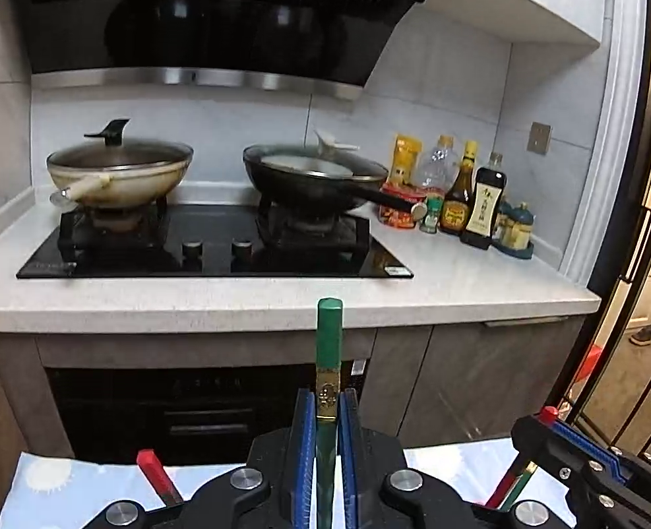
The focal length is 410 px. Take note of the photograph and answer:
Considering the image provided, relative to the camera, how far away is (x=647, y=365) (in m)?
2.20

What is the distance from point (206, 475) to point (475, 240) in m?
0.93

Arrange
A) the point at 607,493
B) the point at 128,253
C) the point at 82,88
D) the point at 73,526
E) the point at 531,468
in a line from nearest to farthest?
1. the point at 607,493
2. the point at 531,468
3. the point at 73,526
4. the point at 128,253
5. the point at 82,88

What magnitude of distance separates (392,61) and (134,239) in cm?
86.7

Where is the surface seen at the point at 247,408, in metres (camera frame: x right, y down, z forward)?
(-0.145, 0.265, 0.710)

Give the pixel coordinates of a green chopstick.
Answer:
(329,342)

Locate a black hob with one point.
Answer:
(214, 256)

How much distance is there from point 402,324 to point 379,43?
2.270 ft

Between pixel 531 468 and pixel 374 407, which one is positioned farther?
pixel 374 407

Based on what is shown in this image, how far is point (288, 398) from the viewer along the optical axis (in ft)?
2.38

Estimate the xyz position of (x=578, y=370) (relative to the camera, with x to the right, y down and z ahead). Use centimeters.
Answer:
(72.7, 29.1, 97.6)

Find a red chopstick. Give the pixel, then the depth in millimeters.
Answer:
[154,470], 132 millimeters

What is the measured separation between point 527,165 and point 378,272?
2.322ft

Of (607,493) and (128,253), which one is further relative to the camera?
(128,253)

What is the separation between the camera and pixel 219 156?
3.484 ft

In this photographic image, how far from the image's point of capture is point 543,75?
1.03m

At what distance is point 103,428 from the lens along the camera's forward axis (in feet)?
2.10

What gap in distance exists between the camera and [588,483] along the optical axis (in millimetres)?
112

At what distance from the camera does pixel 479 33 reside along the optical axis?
1.11 m

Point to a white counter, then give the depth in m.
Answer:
(260, 309), 0.612 m

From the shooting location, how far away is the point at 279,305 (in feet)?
2.06
